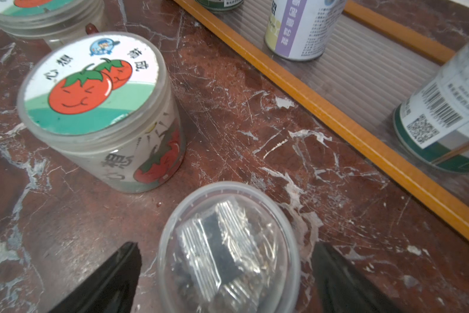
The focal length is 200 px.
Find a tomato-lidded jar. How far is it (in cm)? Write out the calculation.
Pixel: (98, 105)
Endpoints: (75, 162), (153, 46)
Apparent size = √((153 - 75)² + (162 - 46)²) = 140 px
True size ≈ 8.2 cm
Depth = focal length × true size / apparent size = 200 × 8.2 / 140 = 11.7 cm
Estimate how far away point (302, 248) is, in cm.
15.3
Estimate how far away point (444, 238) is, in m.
0.156
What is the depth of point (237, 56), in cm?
25.9
